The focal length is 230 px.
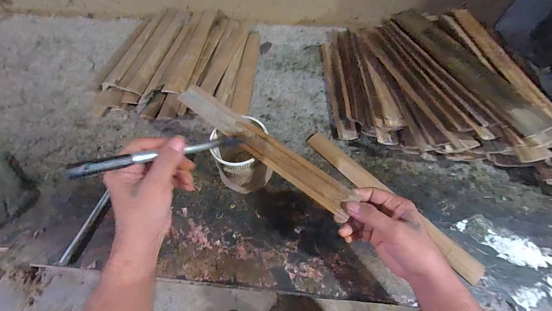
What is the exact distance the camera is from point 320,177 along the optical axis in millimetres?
334

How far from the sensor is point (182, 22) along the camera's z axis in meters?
0.685

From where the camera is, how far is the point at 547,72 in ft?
1.888

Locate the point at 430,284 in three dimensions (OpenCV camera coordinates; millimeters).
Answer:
(175, 147, 265)

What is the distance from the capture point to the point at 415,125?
439 mm

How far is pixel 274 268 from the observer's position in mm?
382

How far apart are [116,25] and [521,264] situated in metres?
1.167

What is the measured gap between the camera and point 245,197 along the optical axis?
0.448 metres

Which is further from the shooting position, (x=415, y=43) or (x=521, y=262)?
(x=415, y=43)

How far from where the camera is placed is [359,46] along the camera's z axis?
585 mm

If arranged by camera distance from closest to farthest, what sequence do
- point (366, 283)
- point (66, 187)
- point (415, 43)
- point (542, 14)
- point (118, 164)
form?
point (118, 164)
point (366, 283)
point (66, 187)
point (415, 43)
point (542, 14)

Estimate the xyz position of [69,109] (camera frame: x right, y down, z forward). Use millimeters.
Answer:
(-496, -110, 559)

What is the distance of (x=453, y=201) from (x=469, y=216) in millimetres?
34

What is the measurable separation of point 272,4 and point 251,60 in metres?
0.212

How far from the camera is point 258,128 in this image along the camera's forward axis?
1.251 ft

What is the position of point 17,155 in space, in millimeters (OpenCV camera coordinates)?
(-540, 0, 485)

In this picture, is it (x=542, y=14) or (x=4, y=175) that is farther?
(x=542, y=14)

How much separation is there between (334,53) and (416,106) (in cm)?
29.4

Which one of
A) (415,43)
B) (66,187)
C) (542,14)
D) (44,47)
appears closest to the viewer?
(66,187)

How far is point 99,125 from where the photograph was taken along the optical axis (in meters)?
0.532

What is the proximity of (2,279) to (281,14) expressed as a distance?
1.310m

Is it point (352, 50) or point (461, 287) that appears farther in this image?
point (352, 50)

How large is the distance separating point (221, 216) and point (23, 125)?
0.523 meters
